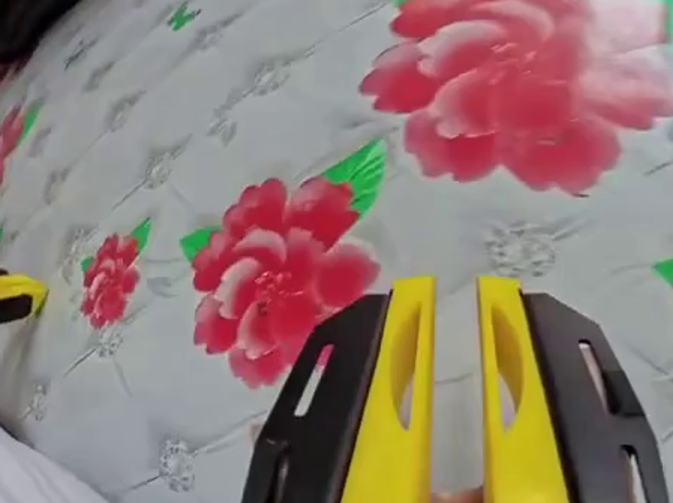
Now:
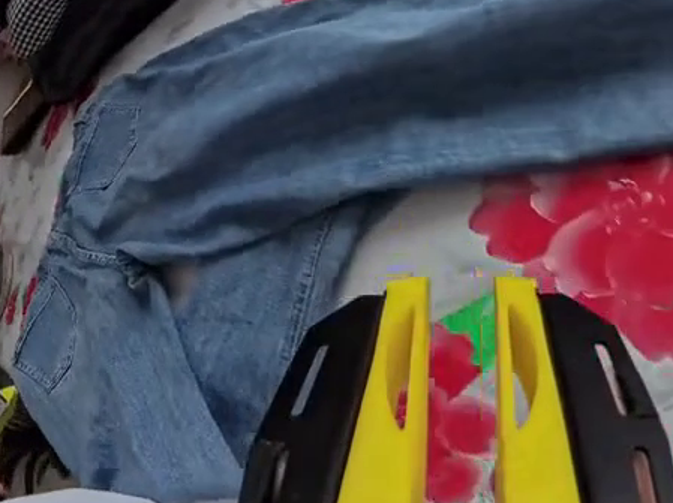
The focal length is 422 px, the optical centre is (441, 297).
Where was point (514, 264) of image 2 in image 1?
[397, 116]
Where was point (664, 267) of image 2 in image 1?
[545, 109]
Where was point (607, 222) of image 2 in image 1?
[489, 77]
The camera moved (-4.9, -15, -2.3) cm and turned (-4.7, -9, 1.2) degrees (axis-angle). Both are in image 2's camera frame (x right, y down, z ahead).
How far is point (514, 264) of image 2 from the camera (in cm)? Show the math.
Same point in image 1: (397, 116)
Lens distortion: too large to triangulate
Estimated depth ≈ 34.5 cm
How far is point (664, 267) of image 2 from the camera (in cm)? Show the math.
Same point in image 1: (545, 109)
Lens distortion: too large to triangulate
Estimated depth ≈ 30.1 cm
